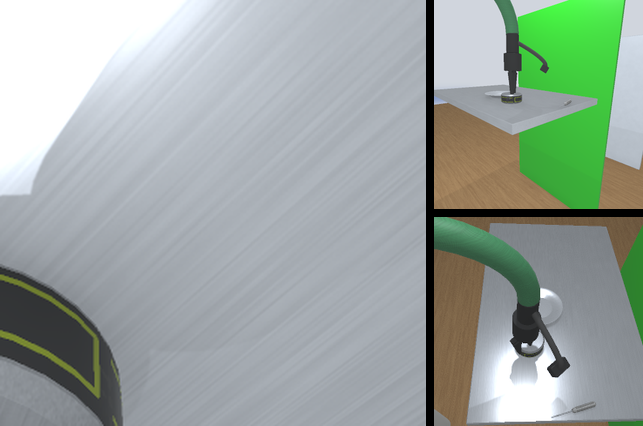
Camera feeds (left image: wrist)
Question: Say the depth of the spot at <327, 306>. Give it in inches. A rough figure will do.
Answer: 7in

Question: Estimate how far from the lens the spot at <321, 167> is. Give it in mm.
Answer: 145mm

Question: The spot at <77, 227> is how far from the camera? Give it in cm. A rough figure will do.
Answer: 14cm

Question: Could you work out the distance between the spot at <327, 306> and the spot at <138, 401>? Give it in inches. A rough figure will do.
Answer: 2in

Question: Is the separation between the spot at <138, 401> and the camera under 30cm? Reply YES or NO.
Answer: YES

